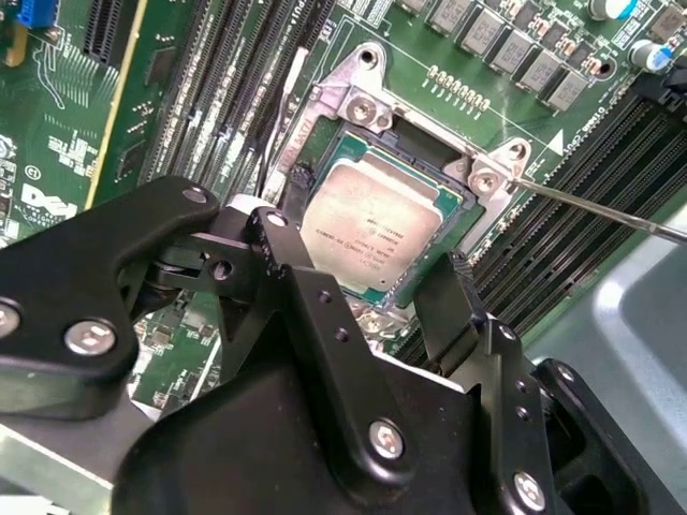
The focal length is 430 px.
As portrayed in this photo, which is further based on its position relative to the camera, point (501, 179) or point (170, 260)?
point (501, 179)

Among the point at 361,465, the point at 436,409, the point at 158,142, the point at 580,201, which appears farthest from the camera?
the point at 158,142

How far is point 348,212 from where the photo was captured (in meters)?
0.143

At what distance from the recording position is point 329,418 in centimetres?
6.4

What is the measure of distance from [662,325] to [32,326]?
17.1cm

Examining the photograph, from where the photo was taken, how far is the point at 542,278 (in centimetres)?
16.1

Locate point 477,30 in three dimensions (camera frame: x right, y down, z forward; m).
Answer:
(0.036, -0.060, 0.112)

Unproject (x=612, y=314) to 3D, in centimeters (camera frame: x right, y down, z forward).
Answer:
(10.0, 2.2, 15.6)

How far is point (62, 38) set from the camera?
0.403 ft

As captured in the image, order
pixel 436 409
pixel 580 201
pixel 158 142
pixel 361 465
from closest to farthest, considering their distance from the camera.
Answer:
pixel 361 465 < pixel 436 409 < pixel 580 201 < pixel 158 142

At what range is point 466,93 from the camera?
12.7 cm

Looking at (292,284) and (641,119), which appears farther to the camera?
(641,119)

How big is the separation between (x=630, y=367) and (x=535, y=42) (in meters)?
0.109

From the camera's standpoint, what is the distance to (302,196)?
0.143m

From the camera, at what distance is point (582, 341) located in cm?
16.1

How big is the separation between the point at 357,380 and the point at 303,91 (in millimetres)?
92

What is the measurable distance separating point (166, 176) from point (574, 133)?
0.122m

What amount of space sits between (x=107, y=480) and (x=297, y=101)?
108 millimetres

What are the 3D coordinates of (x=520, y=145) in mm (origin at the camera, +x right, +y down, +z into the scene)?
(57, -35, 136)

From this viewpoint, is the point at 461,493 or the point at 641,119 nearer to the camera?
the point at 461,493

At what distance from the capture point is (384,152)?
0.446ft

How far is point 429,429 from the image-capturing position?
0.078 meters
